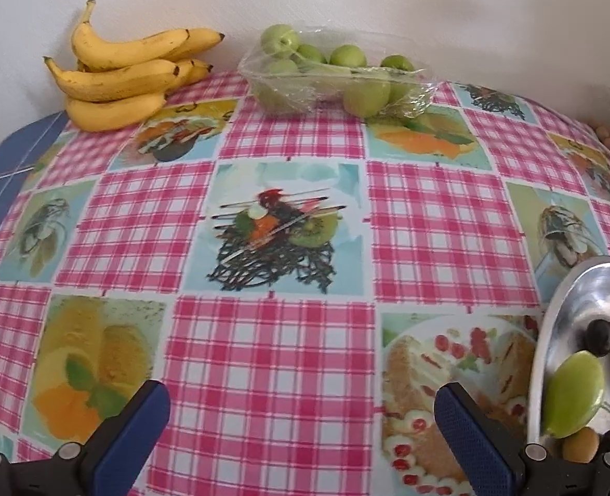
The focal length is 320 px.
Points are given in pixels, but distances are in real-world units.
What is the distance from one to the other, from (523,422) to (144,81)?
1.461 feet

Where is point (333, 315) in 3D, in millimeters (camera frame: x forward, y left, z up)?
(181, -17, -39)

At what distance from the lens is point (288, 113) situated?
0.293m

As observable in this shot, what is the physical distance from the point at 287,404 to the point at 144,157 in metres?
0.259

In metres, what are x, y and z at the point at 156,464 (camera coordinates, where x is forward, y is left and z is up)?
(0.133, 0.084, -0.118)

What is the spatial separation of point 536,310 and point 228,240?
0.222m

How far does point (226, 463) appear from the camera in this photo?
13.6cm

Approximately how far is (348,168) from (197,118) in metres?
0.182

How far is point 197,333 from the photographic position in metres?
0.179

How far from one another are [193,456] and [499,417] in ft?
0.578

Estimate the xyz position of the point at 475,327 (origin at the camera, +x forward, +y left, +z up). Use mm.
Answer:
(173, -106, -46)

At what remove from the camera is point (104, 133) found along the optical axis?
12.89 inches

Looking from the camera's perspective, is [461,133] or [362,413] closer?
[362,413]

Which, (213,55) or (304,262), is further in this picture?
(213,55)

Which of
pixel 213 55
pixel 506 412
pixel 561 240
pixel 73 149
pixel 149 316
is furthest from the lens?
pixel 213 55

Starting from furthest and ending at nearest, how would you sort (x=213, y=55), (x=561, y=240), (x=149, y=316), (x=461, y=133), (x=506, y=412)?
(x=213, y=55) → (x=461, y=133) → (x=561, y=240) → (x=149, y=316) → (x=506, y=412)

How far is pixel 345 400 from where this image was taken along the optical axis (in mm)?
155

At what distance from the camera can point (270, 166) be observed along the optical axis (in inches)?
9.98

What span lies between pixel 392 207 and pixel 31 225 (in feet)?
1.153

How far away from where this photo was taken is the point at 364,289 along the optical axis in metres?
0.191

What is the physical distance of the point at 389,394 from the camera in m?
0.155

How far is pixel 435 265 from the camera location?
19.9cm

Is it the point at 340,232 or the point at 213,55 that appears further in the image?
the point at 213,55
